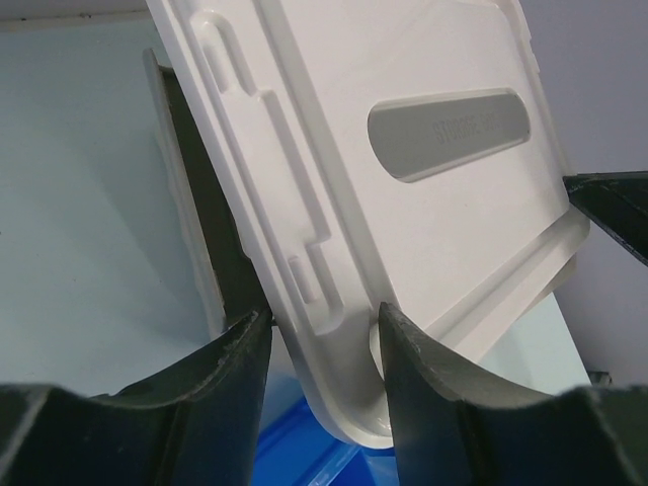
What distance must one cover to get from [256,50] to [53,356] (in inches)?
7.41

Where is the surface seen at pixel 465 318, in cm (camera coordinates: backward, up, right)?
(-19.4, -3.5, 6.8)

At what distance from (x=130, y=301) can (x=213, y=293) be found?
0.123 meters

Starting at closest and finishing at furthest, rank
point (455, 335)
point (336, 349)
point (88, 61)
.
point (336, 349) → point (455, 335) → point (88, 61)

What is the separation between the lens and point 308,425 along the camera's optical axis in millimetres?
246

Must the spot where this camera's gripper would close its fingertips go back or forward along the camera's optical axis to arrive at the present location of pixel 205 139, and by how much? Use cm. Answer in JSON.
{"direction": "back", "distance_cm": 2.1}

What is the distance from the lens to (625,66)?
50.9cm

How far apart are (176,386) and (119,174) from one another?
21.4 centimetres

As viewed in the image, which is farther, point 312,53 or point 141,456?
point 312,53

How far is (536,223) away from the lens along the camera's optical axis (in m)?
0.263

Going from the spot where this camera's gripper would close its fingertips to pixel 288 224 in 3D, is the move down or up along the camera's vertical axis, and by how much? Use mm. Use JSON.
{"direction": "up", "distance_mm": 25}

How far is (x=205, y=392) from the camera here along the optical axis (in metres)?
0.068

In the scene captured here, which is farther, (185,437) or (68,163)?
(68,163)

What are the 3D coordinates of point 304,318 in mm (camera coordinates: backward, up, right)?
(-135, -25, -8)

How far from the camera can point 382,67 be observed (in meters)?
0.185

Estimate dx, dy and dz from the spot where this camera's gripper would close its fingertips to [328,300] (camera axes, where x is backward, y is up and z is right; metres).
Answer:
(0.007, -0.002, 0.002)

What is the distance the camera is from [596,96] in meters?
0.541

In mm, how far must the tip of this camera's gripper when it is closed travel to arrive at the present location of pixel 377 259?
28

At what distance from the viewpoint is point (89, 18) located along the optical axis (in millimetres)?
246

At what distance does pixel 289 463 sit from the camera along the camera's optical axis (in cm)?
21.6

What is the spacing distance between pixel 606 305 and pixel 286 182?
725mm

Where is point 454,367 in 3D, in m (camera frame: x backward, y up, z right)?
(-0.078, -0.024, 0.025)

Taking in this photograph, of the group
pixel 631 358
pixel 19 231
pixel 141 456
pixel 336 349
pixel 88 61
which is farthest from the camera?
pixel 631 358

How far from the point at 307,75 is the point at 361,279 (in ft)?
0.272

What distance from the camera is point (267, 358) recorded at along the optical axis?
132 millimetres

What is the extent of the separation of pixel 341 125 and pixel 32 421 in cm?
14.7
